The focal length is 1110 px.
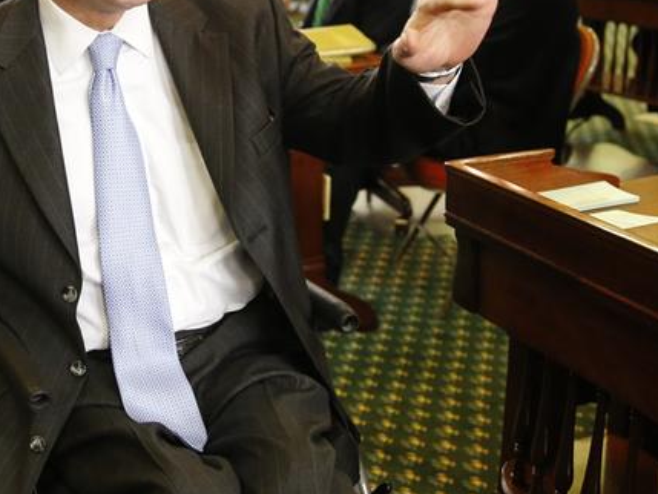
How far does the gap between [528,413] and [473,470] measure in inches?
31.0

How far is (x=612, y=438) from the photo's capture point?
2092 mm

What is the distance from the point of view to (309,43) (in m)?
1.76

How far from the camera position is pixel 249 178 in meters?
1.63

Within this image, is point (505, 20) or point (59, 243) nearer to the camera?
point (59, 243)

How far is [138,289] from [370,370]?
5.31 ft

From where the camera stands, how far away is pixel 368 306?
3433mm

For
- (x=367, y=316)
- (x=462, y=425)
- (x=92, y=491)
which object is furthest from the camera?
(x=367, y=316)

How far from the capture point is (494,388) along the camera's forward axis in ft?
9.91

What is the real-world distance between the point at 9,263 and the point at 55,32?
0.35 metres

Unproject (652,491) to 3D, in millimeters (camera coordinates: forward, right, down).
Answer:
(1928, 559, 422)

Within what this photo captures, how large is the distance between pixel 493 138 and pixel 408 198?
4.21 ft

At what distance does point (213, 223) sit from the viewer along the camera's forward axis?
1.68 metres

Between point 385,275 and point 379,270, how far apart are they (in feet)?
0.16

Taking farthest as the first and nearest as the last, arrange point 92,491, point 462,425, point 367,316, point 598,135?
point 598,135 → point 367,316 → point 462,425 → point 92,491

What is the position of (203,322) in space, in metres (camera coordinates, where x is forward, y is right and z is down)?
(1.70, -0.19, 0.12)

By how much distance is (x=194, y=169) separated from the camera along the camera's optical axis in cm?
167

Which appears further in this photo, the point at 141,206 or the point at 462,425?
the point at 462,425

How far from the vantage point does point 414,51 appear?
5.00 ft

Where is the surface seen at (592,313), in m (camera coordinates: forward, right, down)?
(1.59, 0.38, 0.10)

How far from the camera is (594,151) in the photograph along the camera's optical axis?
5.37 m

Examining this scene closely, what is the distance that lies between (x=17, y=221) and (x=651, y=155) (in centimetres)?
425
